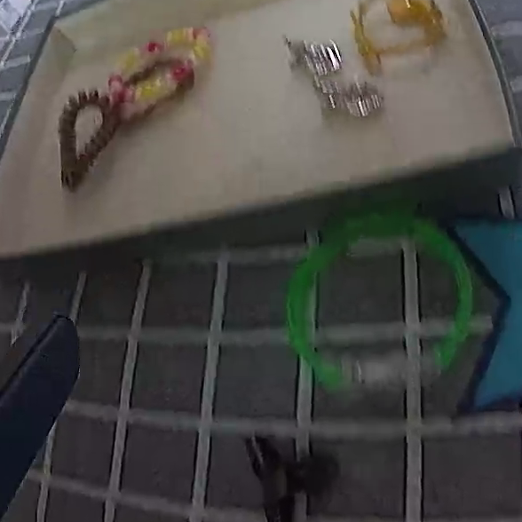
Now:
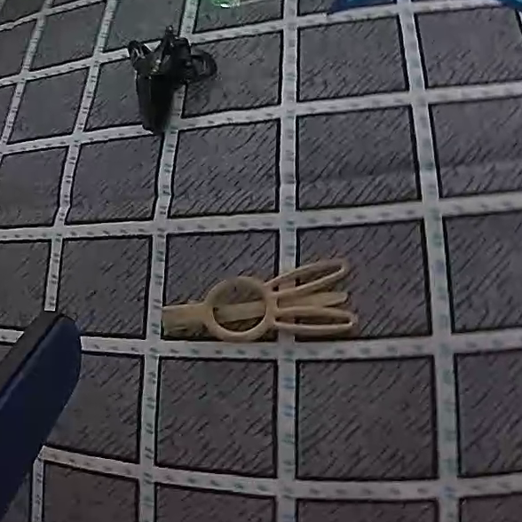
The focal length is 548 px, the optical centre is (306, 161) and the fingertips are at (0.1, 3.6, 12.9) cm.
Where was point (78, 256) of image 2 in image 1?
out of view
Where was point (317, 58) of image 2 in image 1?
[441, 473]
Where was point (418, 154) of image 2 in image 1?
out of view
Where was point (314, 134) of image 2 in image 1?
out of view
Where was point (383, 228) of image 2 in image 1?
out of view
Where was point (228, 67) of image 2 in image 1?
[351, 470]
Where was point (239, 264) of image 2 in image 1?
out of view
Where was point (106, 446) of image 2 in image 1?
out of view
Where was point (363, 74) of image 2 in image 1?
[485, 493]
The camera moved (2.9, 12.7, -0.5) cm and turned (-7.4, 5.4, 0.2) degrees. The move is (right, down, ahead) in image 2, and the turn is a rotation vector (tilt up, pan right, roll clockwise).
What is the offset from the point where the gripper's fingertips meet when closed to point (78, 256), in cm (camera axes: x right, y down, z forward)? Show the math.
Match in image 1: out of view, so can't triangulate
Estimated depth ~ 17.8 cm
Right of the camera ~ -8.0 cm
Down from the camera ~ 3.3 cm
Offset = (right, down, depth) - fingertips = (-8.0, 3.3, 17.8) - (0.1, 3.6, 12.9) = (-8.1, -0.3, 4.9) cm
Would the fingertips close on that exact spot? no
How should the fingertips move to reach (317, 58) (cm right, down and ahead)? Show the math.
Match in image 1: (441, 473)
Lens distortion: too large to triangulate
Estimated depth ~ 19.2 cm
Right of the camera = (x - centre x) * depth / focal length = (317 - 306) * 19.2 / 548 = 0.4 cm
Down from the camera = (y - centre y) * depth / focal length = (58 - 161) * 19.2 / 548 = -3.6 cm
Offset = (right, down, depth) - fingertips = (0.4, -3.6, 19.2) - (0.1, 3.6, 12.9) = (0.3, -7.2, 6.3) cm
Would the fingertips close on that exact spot? no
